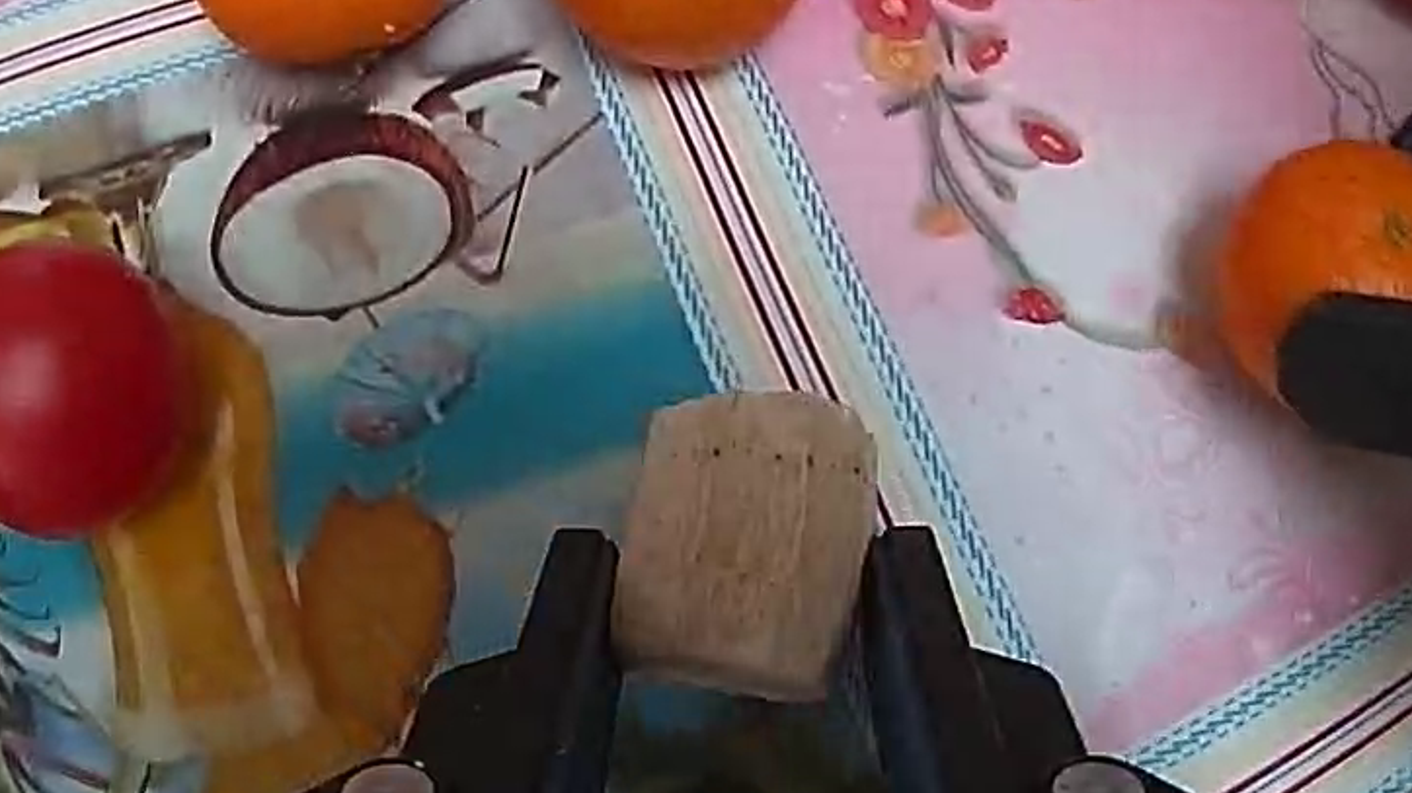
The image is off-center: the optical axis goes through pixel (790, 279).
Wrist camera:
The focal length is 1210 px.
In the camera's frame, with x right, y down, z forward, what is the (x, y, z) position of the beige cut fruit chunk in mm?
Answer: (1, 29, 106)
